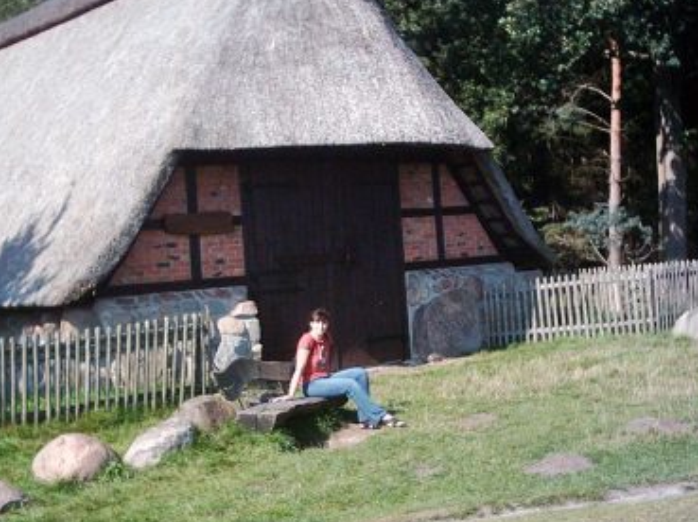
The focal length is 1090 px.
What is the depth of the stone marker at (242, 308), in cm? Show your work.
Edge pixels: (229, 313), (258, 313)
Actual size across the view ≈ 37.1 cm
Apparent size = 258 − 229 = 29 px
Depth = focal length × actual size ÷ apparent size = 1090 × 37.1 ÷ 29 = 1394.4 cm
